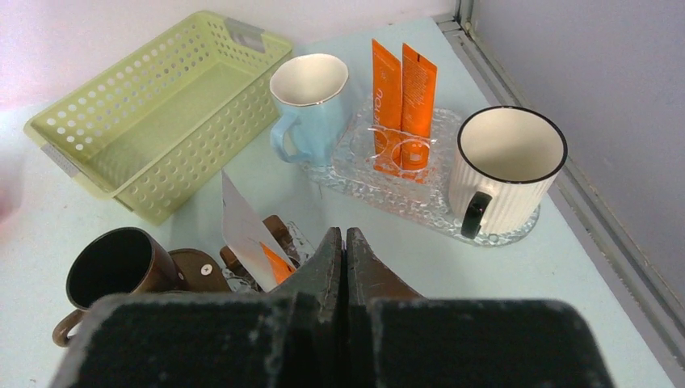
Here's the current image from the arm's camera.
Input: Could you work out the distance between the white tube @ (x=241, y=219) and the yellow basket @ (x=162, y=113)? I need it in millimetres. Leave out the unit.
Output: 418
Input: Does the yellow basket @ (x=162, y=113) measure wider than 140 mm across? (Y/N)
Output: Y.
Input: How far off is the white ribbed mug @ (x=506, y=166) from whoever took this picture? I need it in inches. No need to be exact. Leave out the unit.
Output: 13
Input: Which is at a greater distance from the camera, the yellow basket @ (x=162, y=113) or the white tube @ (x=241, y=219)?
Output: yellow basket
